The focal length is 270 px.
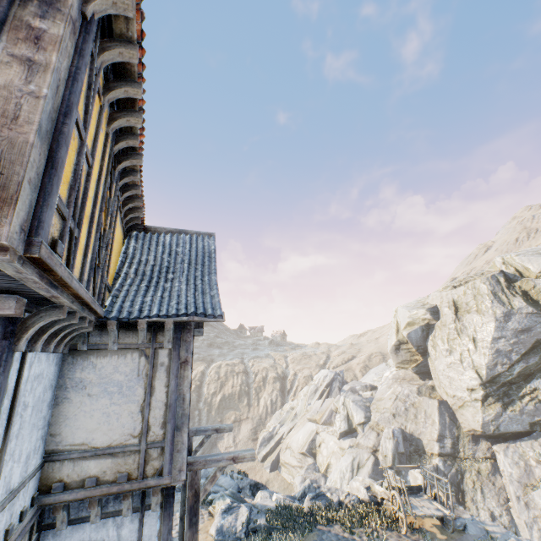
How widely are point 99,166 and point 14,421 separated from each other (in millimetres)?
3410

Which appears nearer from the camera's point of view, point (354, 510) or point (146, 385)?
point (146, 385)

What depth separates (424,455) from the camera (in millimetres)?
25438

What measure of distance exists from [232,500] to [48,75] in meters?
14.0

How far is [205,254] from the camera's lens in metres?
7.91

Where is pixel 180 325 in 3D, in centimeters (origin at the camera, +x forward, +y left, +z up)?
(582, 194, -119)

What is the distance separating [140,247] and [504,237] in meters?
98.2

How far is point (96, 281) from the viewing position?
4133 mm

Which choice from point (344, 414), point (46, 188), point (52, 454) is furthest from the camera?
point (344, 414)

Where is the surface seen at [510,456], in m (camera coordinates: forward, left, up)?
(21.81, -19.32, -14.96)

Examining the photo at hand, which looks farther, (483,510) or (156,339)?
(483,510)

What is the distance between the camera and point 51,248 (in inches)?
89.1

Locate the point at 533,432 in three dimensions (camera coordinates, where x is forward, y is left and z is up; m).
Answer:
(22.08, -21.49, -13.21)

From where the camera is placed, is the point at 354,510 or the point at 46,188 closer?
the point at 46,188

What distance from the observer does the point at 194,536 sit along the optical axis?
5379 mm

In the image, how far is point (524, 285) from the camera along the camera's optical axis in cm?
2522

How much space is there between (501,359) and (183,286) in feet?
95.0

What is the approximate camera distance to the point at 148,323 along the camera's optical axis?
18.4 ft

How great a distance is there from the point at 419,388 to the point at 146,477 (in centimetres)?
3407

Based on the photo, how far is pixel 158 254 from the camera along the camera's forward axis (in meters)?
7.37

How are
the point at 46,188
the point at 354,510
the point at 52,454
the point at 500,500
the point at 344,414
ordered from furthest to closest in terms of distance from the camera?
the point at 344,414 → the point at 500,500 → the point at 354,510 → the point at 52,454 → the point at 46,188

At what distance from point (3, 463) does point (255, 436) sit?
145 ft

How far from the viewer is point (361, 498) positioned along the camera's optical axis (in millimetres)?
11672
